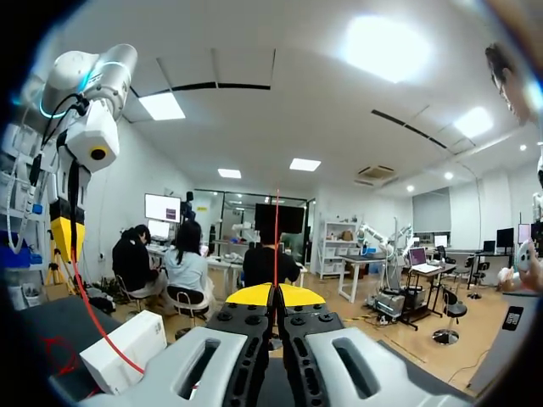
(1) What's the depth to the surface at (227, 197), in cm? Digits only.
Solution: 516.5
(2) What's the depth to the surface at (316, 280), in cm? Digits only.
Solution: 401.9
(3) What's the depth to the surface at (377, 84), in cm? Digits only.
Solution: 129.7
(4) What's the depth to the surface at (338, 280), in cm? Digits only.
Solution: 396.4
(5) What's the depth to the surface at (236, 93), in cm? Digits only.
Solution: 174.1
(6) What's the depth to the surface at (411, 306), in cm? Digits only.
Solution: 162.0
